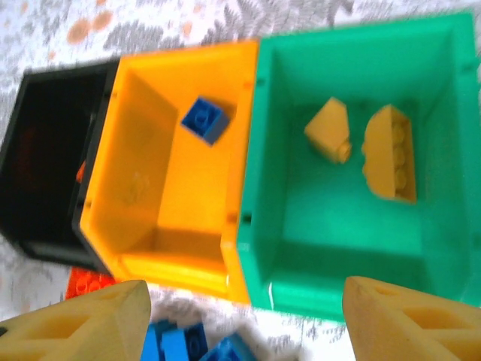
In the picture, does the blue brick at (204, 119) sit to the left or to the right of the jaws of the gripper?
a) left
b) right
a
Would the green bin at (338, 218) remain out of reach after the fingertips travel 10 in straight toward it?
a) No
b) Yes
a
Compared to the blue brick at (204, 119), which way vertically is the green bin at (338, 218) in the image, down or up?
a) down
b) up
a
